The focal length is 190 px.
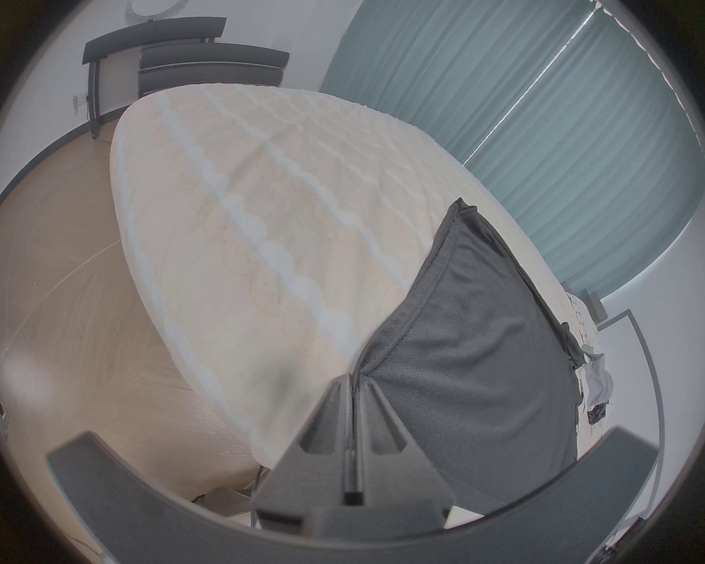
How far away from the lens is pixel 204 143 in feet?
0.43

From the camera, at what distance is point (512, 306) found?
0.748 ft

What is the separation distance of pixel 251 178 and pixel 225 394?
15.5cm

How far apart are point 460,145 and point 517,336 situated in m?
1.55

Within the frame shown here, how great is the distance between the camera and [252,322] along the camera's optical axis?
0.09 m

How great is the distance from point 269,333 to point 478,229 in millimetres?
360

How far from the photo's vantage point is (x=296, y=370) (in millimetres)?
89

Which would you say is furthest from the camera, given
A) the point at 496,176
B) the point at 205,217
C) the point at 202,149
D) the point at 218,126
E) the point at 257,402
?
the point at 496,176

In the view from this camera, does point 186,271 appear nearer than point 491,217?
Yes

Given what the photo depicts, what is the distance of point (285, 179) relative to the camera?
15.2cm

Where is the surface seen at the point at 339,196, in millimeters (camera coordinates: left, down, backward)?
(11, -81, -171)

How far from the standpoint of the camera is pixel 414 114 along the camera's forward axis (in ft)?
3.89

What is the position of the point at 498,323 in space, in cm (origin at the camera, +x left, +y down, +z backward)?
(-17.1, 4.8, -18.6)

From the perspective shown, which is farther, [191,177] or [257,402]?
[191,177]

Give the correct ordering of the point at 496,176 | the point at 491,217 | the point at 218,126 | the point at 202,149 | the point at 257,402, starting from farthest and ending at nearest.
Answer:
the point at 496,176 > the point at 491,217 > the point at 218,126 > the point at 202,149 > the point at 257,402

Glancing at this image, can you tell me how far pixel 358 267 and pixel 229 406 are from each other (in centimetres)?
11.7

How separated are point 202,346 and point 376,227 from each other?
0.526 ft

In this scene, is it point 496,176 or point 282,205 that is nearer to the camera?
point 282,205

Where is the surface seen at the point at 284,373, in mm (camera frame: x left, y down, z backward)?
(33, 45, -86)

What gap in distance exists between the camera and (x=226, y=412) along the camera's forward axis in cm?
7.6

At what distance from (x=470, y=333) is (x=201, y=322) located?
0.20 m

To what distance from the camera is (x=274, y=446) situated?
7.5cm

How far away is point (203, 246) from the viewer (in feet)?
0.31
